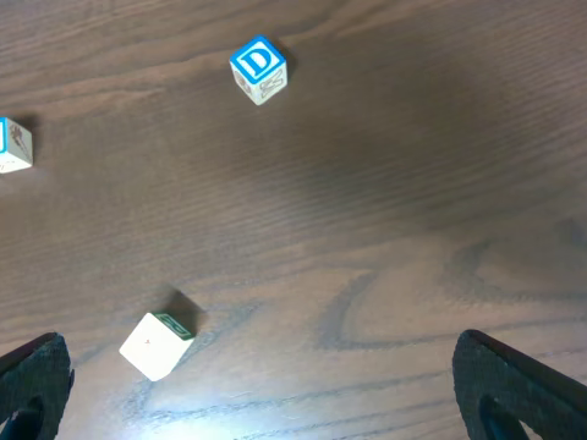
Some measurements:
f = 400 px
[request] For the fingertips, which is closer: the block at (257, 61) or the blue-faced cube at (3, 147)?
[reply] block
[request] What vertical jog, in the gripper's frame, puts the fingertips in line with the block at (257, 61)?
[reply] 5.6 cm up
